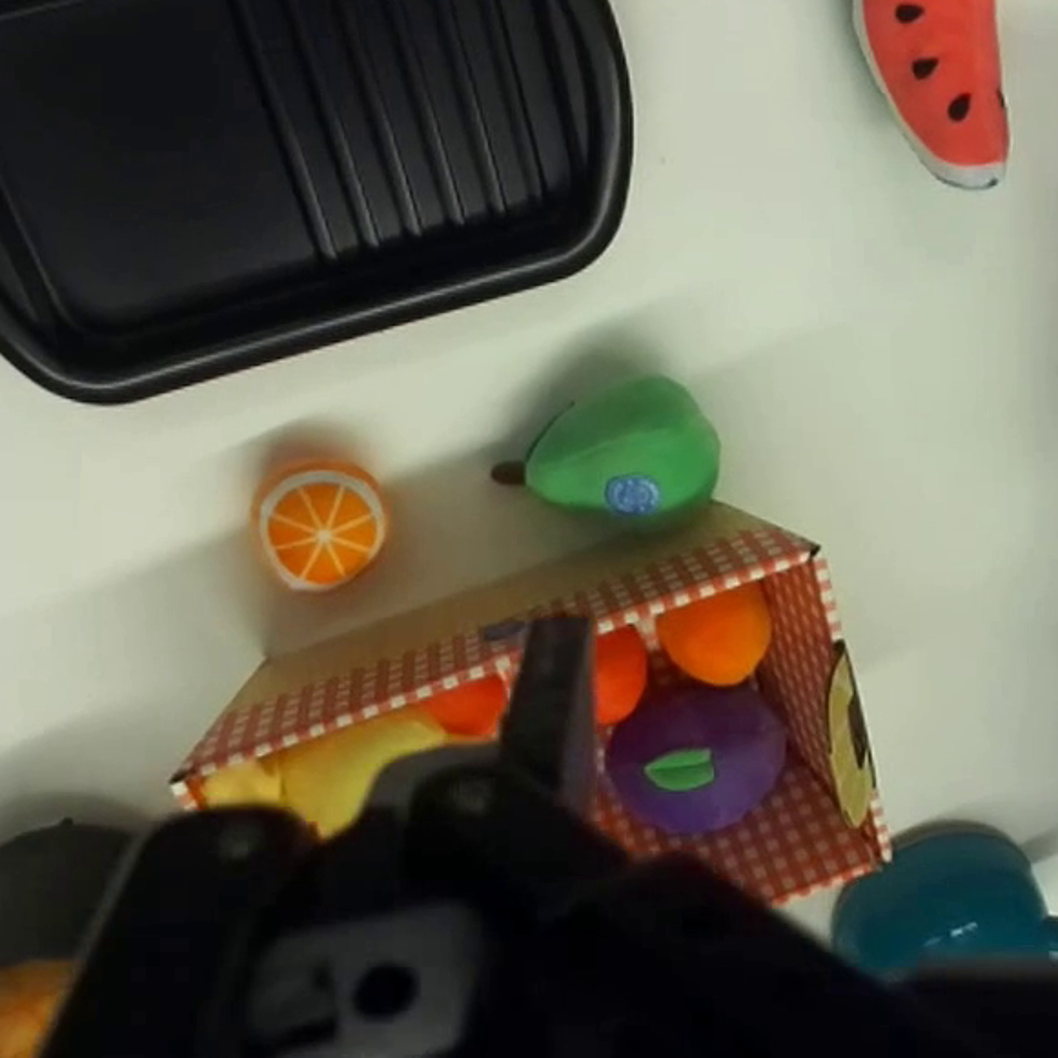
In photo terms, if a rope tied to the purple fruit located at (698, 760) is pulled leftwards, does the purple fruit located at (698, 760) move toward the centre or away from the centre?
[1] toward the centre [2] away from the centre
Answer: [1] toward the centre
Drawing a vertical line through the green pear, how many of the teal kettle and the green pear lie strictly to its right in the picture: one or none?
[1] none [2] one
Answer: [2] one
Sweeping across the image from its right edge, which of the green pear or the teal kettle would the gripper draw level with first?
[1] the teal kettle [2] the green pear
Answer: [1] the teal kettle
With the black tray located at (86, 166) in the right hand and the green pear in the left, each pinched across its width, which hand has the smaller gap between its fingers, right arm or left arm?
[1] left arm [2] right arm
Answer: [1] left arm
Would the green pear take up less room on the table than the black tray located at (86, 166)?
[1] yes [2] no
Answer: [1] yes
